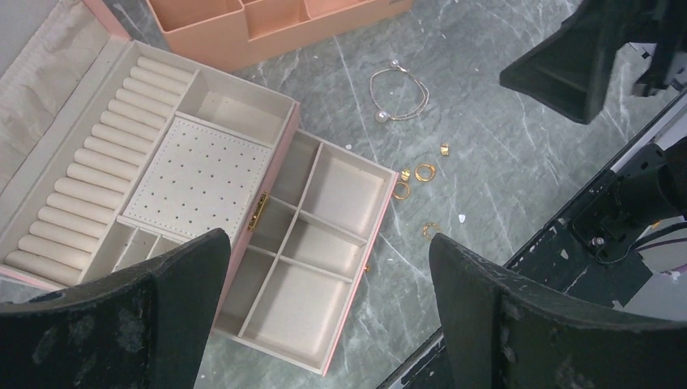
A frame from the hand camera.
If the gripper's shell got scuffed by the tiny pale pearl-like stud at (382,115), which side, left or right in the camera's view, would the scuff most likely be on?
right
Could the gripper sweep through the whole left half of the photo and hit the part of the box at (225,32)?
yes
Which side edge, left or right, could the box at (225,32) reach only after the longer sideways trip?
right
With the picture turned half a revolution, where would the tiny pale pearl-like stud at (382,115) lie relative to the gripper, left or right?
left
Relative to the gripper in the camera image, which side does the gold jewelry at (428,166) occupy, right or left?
right
